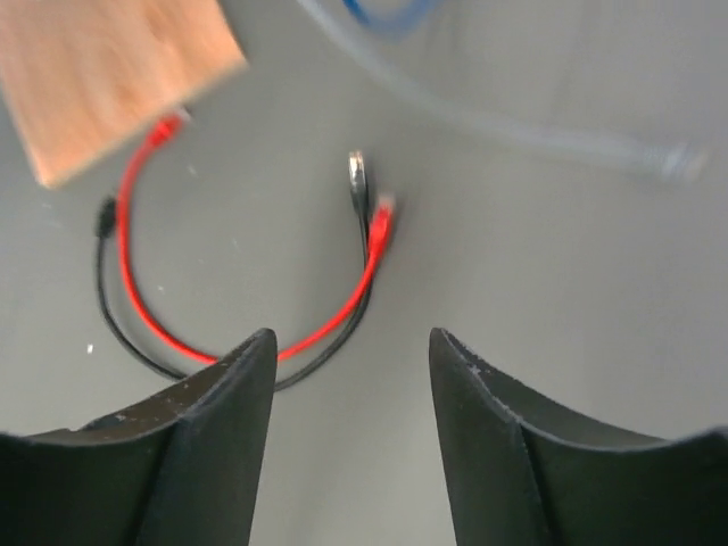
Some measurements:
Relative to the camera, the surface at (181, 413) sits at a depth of 7.8 centimeters.
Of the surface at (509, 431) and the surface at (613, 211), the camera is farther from the surface at (613, 211).
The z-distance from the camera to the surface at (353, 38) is 36.1 centimeters.
